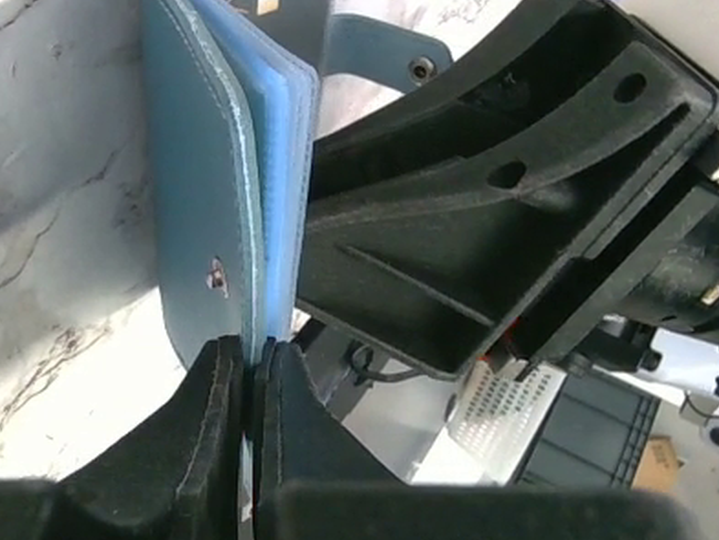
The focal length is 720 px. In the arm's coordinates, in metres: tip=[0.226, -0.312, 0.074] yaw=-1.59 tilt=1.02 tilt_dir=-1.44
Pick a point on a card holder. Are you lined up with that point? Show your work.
Card holder: pixel (231, 94)
Spot straight below the gripper: (47, 256)
Offset right in the picture ≈ 0.004 m
Offset up in the picture ≈ 0.057 m
Picture right, in the arm's axes = (cos(yaw), sin(yaw)) = (cos(-1.59), sin(-1.59)) = (-0.019, -1.000)
Picture up, in the arm's axes = (-sin(yaw), cos(yaw)) = (1.000, -0.019)
Move = offset right × picture right + offset up × picture up = 0.004 × (-0.019, -1.000) + 0.057 × (1.000, -0.019) = (0.057, -0.005) m
Goal = tip + move = (0.226, -0.312) + (0.057, -0.005) = (0.283, -0.317) m
Length of the move = √(0.057² + (-0.005)²) = 0.057 m
Lined up (within 0.02 m)? 0.057 ≥ 0.02, so no
